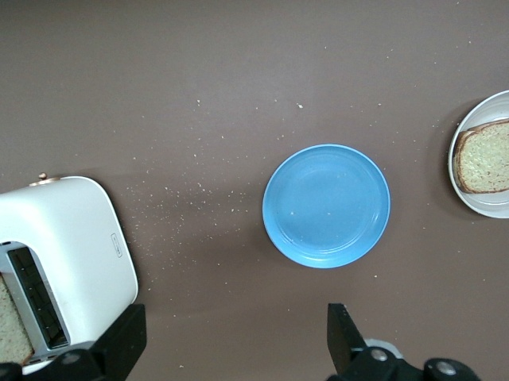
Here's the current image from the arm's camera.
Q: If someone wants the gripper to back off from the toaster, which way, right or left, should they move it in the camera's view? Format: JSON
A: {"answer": "right"}
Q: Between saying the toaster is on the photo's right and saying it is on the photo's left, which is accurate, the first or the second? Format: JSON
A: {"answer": "the second"}
